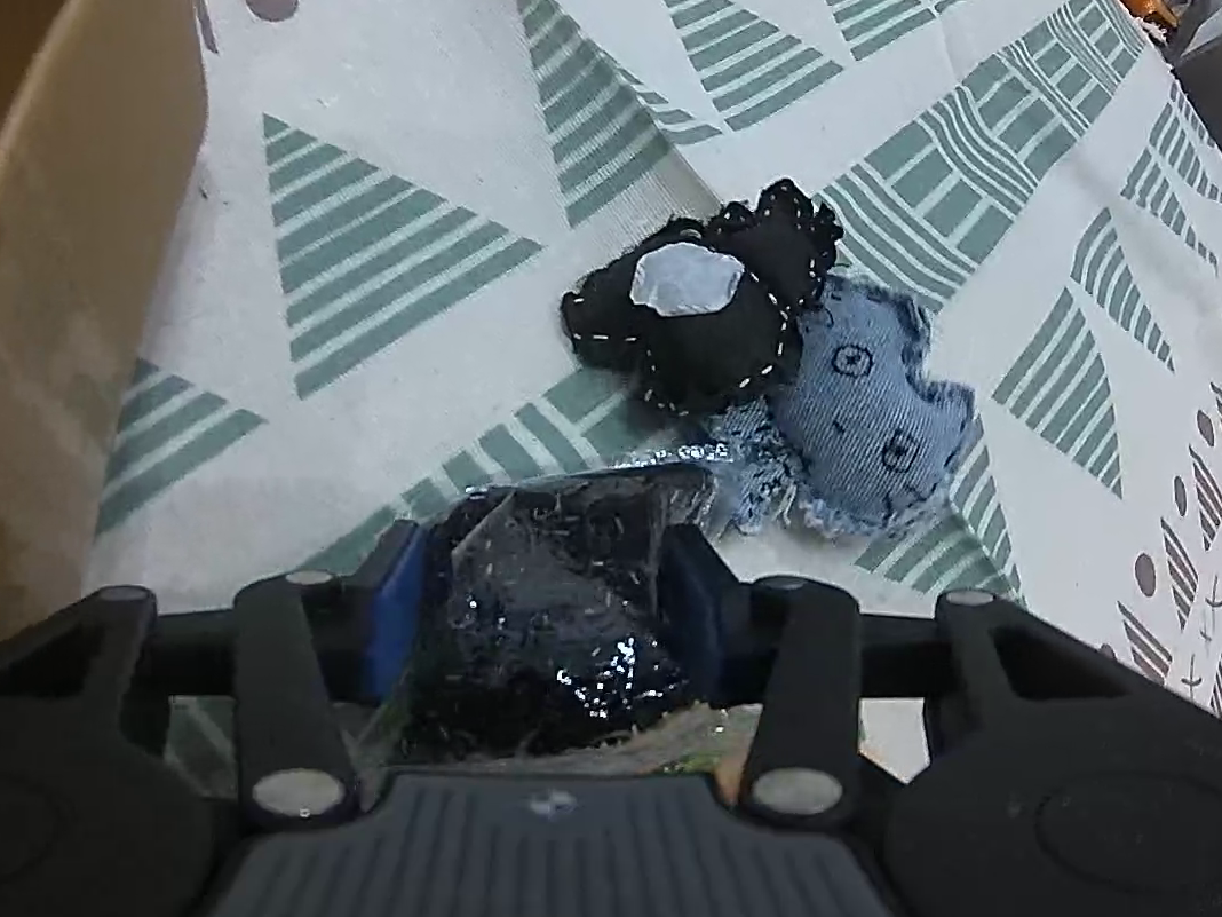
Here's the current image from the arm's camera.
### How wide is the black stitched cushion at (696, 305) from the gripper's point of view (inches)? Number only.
2.5

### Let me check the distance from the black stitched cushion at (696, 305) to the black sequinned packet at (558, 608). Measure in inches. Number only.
3.2

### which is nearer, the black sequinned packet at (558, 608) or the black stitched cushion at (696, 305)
black sequinned packet

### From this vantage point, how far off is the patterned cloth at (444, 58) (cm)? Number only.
22.4

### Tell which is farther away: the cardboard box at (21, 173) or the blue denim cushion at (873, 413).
blue denim cushion

